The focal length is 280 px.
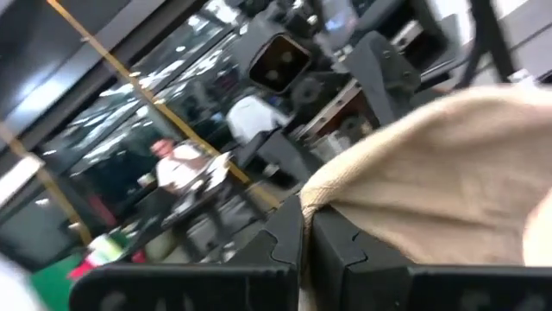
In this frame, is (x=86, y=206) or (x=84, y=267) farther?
(x=86, y=206)

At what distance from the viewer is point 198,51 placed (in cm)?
327.9

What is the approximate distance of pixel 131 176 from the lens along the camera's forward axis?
12.126 ft

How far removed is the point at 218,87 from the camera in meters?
3.510

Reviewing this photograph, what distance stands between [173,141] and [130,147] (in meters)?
0.697

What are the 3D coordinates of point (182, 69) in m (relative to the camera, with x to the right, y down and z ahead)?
(-1.159, -1.067, 3.352)

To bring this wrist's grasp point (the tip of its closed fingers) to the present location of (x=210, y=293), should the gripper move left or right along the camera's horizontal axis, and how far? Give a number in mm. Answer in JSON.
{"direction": "left", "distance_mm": 19}

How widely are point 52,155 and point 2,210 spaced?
1.165 metres

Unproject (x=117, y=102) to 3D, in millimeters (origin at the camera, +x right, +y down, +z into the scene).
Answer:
(-1988, -689, 3426)

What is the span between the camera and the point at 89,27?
288.8cm

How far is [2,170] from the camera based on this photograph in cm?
352.6

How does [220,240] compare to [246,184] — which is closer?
[246,184]

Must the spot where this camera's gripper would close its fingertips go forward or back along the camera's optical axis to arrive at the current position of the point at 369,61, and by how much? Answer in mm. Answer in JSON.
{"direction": "forward", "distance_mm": 96}

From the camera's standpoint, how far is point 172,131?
3.535 metres

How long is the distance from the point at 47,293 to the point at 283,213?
5.459m

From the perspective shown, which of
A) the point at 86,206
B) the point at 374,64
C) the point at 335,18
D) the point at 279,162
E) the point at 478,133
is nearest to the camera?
the point at 478,133

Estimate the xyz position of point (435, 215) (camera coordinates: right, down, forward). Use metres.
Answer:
(0.065, 0.024, 0.115)

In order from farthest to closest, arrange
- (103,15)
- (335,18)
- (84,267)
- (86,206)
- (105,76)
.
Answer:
(86,206) → (105,76) → (103,15) → (84,267) → (335,18)

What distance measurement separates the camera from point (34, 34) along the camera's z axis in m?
2.950

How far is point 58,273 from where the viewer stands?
3910 millimetres

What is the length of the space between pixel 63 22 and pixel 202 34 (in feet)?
4.682

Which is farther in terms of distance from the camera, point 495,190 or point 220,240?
point 220,240

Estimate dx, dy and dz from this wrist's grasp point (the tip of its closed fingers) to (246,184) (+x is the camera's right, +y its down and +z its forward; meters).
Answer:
(-0.298, 0.214, 2.381)

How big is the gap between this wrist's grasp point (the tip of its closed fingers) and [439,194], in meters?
0.058

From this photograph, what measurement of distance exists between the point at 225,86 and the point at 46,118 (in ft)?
7.291

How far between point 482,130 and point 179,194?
2.571 meters

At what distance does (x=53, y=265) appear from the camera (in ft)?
12.803
